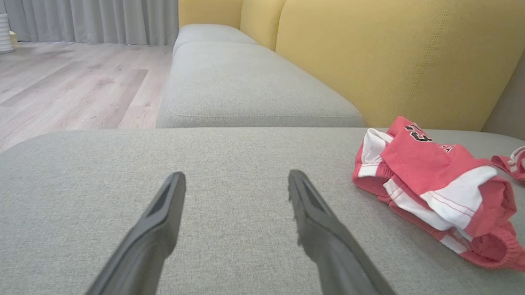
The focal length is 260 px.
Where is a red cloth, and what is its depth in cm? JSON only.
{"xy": [442, 188], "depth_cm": 23.1}
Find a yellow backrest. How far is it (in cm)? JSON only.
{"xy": [409, 42], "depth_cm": 62.5}
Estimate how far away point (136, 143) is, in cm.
40.7
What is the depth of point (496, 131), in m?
0.695
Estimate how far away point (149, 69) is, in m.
2.332
